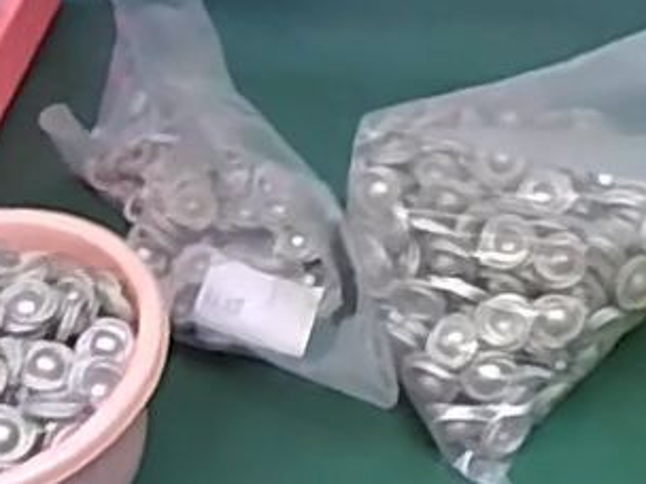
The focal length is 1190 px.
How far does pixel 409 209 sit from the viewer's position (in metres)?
0.475

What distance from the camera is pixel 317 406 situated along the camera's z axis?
51.3 centimetres

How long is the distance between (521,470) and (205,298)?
0.159 m

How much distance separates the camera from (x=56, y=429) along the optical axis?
1.359ft

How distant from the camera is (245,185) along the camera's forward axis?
559 mm

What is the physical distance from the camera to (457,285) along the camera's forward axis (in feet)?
1.543

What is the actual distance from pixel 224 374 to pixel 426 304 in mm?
101

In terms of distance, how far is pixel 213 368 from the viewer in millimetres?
526

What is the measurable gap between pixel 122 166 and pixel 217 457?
0.190 meters

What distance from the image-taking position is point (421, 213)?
47.2 centimetres

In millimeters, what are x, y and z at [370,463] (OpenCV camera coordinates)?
(20, 93, 491)

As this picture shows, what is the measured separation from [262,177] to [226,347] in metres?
0.086

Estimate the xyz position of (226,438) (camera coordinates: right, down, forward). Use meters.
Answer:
(-0.041, 0.084, 0.507)

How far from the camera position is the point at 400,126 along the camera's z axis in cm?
50.3

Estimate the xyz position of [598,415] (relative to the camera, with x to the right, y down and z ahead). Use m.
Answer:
(0.118, 0.074, 0.500)

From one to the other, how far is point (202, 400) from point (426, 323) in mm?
107

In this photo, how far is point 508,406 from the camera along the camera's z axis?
475 millimetres

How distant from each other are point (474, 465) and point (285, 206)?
15.1cm
